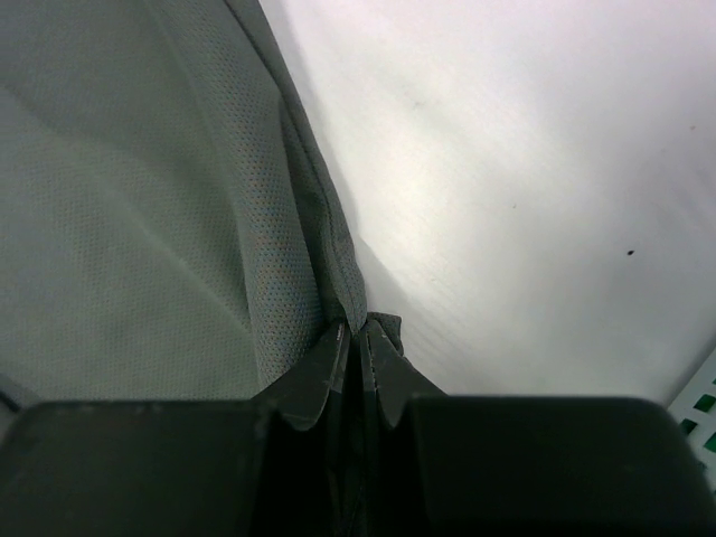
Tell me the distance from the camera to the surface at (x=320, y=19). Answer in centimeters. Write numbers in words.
Fourteen centimetres.
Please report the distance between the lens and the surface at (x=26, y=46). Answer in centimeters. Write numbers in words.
Thirteen centimetres.
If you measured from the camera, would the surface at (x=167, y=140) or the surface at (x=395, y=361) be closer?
The surface at (x=395, y=361).
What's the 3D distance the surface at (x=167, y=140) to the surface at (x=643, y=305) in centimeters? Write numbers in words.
Eighteen centimetres.
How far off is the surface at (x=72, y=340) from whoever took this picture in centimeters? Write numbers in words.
Fourteen centimetres.
